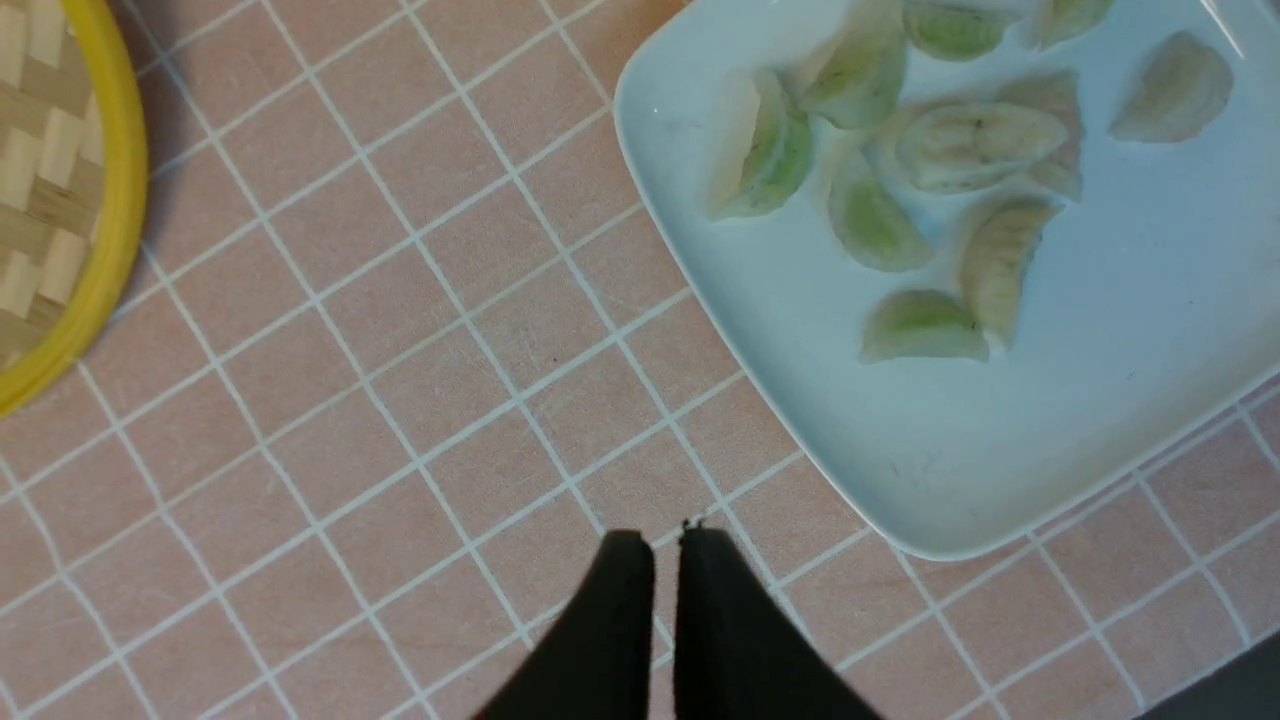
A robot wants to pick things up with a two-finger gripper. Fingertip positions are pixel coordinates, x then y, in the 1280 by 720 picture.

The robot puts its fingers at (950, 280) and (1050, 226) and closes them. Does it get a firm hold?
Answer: No

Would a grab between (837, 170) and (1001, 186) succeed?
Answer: No

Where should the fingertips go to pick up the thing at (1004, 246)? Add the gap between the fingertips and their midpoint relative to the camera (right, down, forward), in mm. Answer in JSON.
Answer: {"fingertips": [[943, 250], [1057, 256]], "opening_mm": 43, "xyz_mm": [135, -45, 344]}

